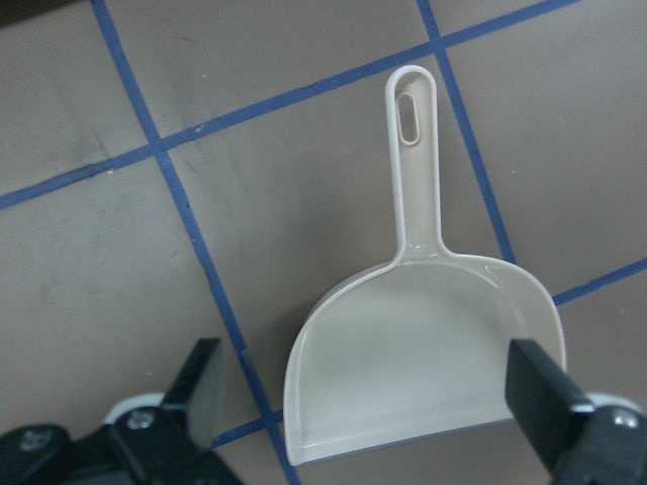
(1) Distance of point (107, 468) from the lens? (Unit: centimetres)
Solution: approx. 9.2 cm
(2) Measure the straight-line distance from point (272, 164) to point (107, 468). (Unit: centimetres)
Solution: approx. 30.3 cm
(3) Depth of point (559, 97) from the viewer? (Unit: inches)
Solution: approx. 15.8 in
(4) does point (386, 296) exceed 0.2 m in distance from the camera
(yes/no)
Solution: yes
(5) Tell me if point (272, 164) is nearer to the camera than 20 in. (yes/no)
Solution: yes
